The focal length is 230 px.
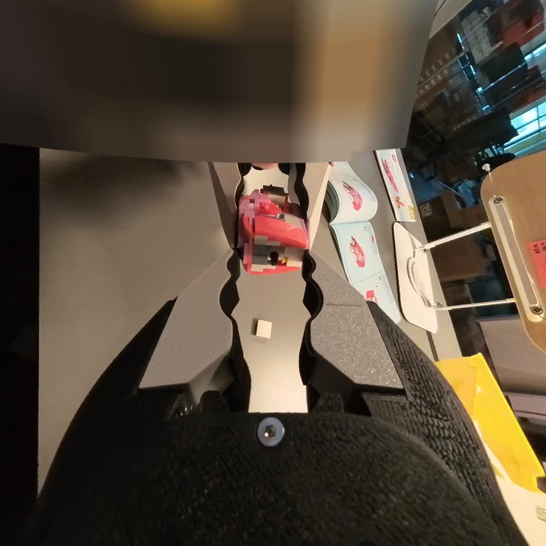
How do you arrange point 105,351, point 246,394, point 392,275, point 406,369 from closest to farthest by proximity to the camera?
point 406,369 → point 105,351 → point 246,394 → point 392,275

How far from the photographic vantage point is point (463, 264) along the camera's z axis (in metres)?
2.44

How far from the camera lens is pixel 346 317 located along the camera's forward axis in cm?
8.5

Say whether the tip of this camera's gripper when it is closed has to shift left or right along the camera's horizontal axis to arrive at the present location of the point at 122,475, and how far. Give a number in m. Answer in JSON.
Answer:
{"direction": "left", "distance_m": 0.029}

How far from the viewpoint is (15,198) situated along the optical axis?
0.15m

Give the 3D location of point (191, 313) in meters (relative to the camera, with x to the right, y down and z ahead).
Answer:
(-0.031, 0.016, 0.087)

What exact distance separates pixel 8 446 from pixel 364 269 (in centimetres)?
41.5

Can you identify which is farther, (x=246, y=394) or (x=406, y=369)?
(x=246, y=394)

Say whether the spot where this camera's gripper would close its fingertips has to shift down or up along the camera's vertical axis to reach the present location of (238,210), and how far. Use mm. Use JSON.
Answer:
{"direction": "up", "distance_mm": 31}

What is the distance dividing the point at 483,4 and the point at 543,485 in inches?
222.13

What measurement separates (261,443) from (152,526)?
2.1cm

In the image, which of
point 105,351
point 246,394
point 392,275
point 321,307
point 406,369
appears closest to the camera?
point 406,369

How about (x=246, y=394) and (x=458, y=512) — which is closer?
(x=458, y=512)

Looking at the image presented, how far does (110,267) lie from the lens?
172mm

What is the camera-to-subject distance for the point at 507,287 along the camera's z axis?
340.8cm

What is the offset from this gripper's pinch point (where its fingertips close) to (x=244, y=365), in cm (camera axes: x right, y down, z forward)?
(-2.6, 10.1, 6.4)

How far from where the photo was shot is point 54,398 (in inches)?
5.44

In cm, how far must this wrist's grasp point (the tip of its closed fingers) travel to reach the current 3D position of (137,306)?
11.4

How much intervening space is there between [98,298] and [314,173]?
0.585ft

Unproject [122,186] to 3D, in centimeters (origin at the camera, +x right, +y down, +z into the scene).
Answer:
(-12.5, -7.2, 19.0)

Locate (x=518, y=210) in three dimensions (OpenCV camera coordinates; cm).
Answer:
(42.0, -10.6, 39.1)

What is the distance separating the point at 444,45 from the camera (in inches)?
106.72

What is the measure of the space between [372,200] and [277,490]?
0.44 metres

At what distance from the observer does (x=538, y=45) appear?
2.99m

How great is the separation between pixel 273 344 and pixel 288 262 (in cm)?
12.6

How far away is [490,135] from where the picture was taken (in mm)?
3020

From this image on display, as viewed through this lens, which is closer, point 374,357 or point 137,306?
point 374,357
